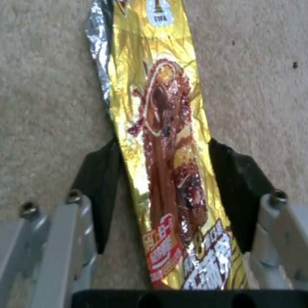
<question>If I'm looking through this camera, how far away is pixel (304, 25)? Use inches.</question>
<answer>9.3 in</answer>
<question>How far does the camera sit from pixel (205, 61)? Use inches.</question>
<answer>5.8 in</answer>
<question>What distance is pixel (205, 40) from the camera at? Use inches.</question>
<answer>6.0 in</answer>
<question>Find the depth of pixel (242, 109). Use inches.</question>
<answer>6.2 in</answer>
